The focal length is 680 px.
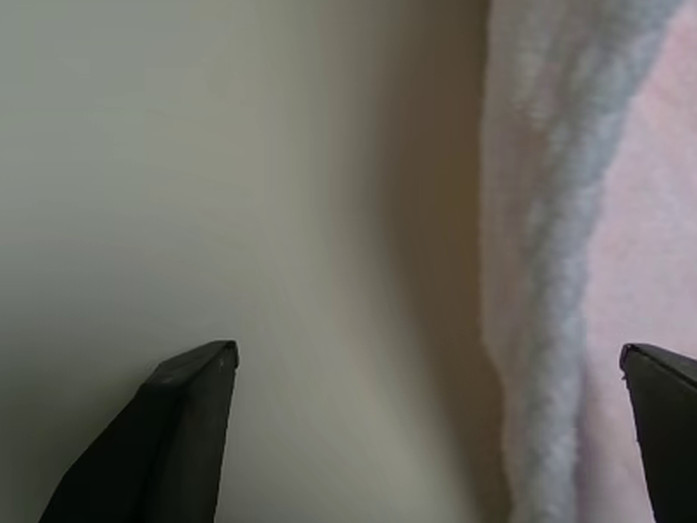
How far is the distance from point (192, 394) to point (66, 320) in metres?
0.042

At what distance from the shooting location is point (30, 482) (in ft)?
0.362

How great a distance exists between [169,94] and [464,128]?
0.075m

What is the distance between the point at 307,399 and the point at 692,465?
6.8 centimetres

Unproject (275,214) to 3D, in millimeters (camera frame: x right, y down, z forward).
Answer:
(-16, -10, 150)

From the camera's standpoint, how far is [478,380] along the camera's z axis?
0.469ft

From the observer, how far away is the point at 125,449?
0.274 feet

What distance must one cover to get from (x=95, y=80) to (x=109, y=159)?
0.88 inches

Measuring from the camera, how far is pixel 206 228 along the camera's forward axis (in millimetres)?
144

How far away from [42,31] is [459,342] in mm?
118

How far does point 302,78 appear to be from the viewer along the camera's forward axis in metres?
0.174

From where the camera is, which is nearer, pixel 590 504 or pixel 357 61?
pixel 590 504

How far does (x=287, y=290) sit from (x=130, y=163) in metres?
0.044

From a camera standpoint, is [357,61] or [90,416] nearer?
[90,416]

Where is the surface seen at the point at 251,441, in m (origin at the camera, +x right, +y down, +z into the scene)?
(-0.018, 0.033, 0.124)

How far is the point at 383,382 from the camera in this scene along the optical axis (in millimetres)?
137

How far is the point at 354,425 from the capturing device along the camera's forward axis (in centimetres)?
13.1

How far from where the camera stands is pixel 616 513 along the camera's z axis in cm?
13.3

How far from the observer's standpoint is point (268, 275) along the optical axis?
0.466ft

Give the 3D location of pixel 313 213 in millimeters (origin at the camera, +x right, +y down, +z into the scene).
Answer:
(-8, -10, 153)
